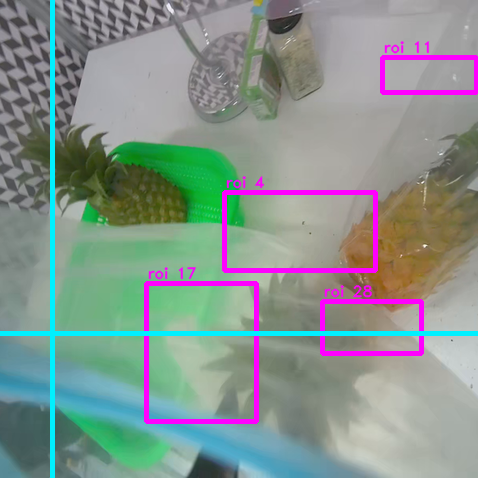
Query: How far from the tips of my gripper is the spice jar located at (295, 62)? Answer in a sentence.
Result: The spice jar located at (295, 62) is 15.3 in away.
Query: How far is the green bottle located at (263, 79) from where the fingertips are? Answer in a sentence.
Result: The gap is 15.0 in.
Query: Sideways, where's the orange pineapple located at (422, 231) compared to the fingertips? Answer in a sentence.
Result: That's 5.8 in right.
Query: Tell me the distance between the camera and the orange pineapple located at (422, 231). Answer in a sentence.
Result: The camera is 8.8 in from the orange pineapple located at (422, 231).
